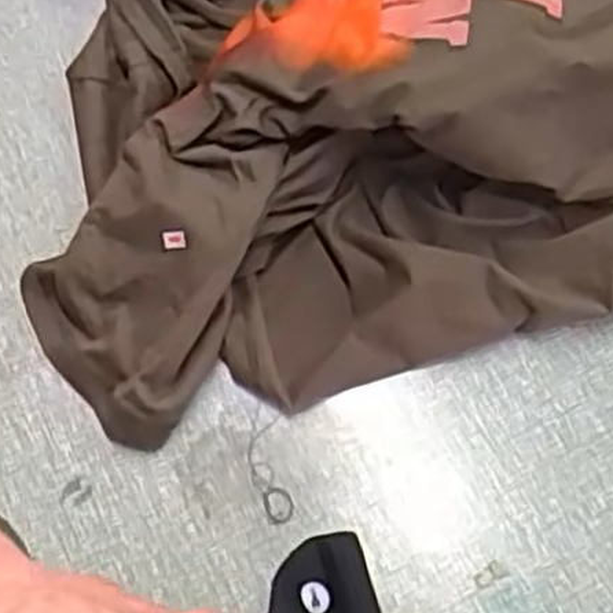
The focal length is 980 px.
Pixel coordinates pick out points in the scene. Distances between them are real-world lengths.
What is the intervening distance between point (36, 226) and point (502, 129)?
303mm

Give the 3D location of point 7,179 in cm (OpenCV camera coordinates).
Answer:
(-19.6, -8.4, 64.7)

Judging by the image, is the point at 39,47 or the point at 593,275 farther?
the point at 39,47

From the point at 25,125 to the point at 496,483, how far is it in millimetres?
382

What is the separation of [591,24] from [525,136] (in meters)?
0.09

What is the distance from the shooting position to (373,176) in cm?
63.1

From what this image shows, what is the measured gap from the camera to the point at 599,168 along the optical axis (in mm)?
596

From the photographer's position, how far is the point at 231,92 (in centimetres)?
60.6

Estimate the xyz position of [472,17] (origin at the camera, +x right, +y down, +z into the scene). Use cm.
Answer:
(9.9, -17.3, 57.4)

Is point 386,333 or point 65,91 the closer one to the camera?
point 386,333

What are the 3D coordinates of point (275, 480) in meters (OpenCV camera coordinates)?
(-0.018, 0.101, 0.583)

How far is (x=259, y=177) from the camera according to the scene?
1.947 feet

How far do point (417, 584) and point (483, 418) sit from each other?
10.2cm

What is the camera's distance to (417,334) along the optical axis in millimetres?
583

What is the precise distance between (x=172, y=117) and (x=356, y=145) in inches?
4.67

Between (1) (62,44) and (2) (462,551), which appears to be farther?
(1) (62,44)

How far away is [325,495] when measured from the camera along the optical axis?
578 mm

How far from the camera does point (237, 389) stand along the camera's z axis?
60.2 cm

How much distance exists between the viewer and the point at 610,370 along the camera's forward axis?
59.5 centimetres

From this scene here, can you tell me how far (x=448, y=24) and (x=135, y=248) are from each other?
0.758 feet

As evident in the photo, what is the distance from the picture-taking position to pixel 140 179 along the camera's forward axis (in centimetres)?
59.9
